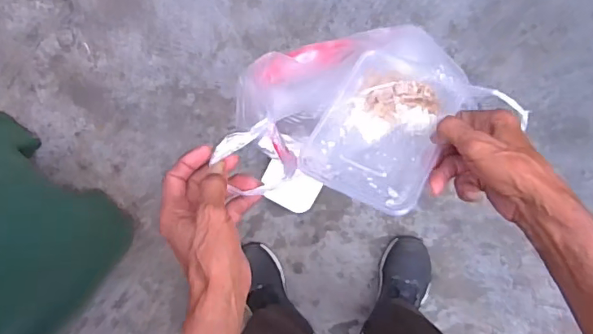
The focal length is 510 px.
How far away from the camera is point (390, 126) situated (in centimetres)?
52.4

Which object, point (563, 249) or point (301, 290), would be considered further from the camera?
point (301, 290)

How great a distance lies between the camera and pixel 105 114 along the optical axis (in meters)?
1.069

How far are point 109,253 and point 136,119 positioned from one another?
28.6 centimetres

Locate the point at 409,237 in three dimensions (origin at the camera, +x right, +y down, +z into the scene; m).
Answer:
(0.239, 0.150, 1.086)

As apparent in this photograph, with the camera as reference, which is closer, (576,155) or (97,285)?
(97,285)

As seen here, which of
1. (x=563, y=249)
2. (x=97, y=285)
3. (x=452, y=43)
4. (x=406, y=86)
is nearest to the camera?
(x=563, y=249)

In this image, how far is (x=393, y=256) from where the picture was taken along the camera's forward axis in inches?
43.00

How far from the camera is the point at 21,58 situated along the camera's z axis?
105.0 centimetres

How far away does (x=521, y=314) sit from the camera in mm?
1122

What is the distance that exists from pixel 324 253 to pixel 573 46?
66.1 centimetres

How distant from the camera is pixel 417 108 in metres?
0.523

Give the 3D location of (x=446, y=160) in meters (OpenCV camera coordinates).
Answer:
(0.142, -0.006, 0.487)

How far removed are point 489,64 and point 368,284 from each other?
529mm

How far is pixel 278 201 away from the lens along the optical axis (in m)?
1.058

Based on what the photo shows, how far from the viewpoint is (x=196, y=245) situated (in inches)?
16.59

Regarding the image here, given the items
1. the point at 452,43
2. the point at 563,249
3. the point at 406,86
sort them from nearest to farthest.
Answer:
1. the point at 563,249
2. the point at 406,86
3. the point at 452,43

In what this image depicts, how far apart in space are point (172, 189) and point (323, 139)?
153 millimetres

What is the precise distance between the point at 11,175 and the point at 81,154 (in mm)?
328

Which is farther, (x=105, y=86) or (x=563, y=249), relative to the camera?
(x=105, y=86)

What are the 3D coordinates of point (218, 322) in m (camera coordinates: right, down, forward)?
(-0.063, 0.125, 0.409)

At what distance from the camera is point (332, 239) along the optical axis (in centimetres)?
110.3

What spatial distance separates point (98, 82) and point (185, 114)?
198 mm
